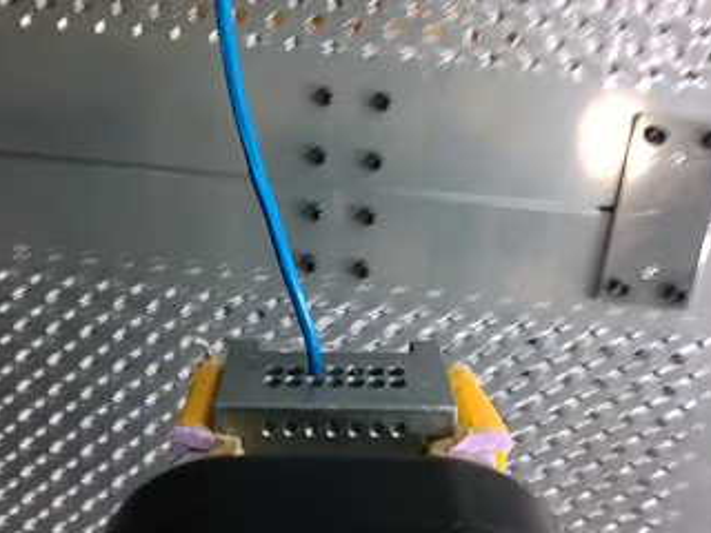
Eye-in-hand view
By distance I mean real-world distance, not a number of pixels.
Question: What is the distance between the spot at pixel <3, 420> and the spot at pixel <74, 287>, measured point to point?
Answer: 0.105 meters

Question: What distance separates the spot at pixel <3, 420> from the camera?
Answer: 0.410 meters

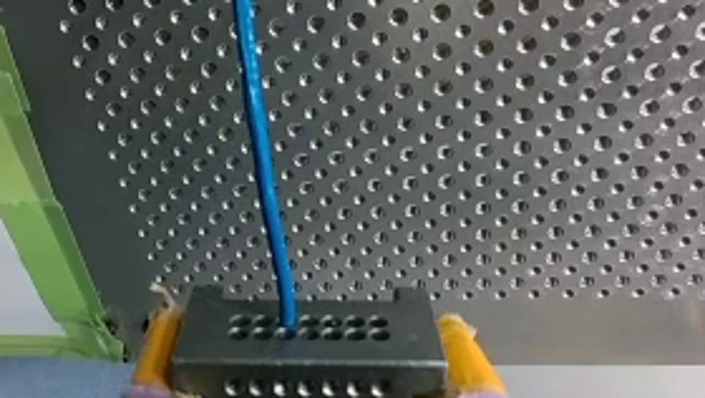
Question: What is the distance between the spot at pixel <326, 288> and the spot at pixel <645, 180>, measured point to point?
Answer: 0.200 meters

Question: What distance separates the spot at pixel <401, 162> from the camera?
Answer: 0.425 meters

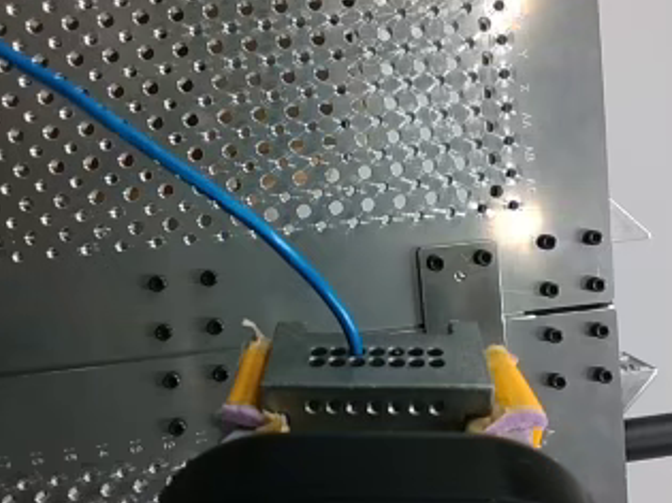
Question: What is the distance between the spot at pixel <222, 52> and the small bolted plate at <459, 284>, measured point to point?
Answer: 0.198 meters

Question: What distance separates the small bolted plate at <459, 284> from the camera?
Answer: 0.394 meters

